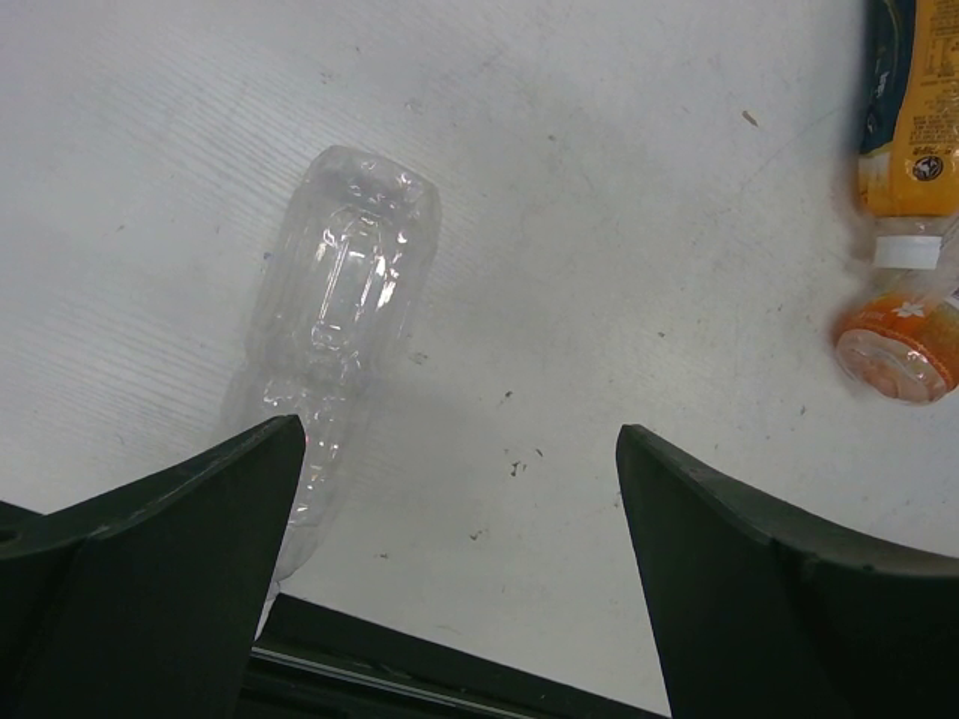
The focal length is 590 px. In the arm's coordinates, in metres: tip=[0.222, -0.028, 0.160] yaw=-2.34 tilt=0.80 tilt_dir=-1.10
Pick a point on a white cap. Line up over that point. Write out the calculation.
White cap: at (896, 250)
Spot straight below the gripper: (373, 361)
Offset right in the picture ~ 0.291 m
Offset up in the picture ~ 0.059 m
Picture right, in the arm's axes = (cos(yaw), sin(yaw)) = (cos(-2.34), sin(-2.34)) = (-0.696, -0.718)
Picture up, in the arm's axes = (-sin(yaw), cos(yaw)) = (0.718, -0.696)
Move = offset right * picture right + offset up * picture up = 0.291 * (-0.696, -0.718) + 0.059 * (0.718, -0.696) = (-0.160, -0.250) m
New position = tip + move = (0.222, -0.028) + (-0.160, -0.250) = (0.062, -0.278) m
Distance to move = sqrt((-0.160)**2 + (-0.250)**2) = 0.297 m
Lined up before moving (within 0.02 m)? 0.297 >= 0.02, so no
